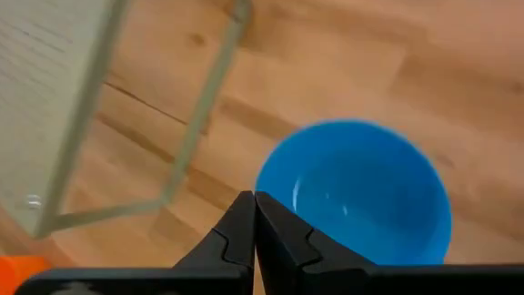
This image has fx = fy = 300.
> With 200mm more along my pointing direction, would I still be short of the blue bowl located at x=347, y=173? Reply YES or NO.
NO
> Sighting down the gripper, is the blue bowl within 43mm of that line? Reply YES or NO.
NO
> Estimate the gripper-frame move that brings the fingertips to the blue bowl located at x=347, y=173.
right: 76mm, down: 34mm and forward: 108mm
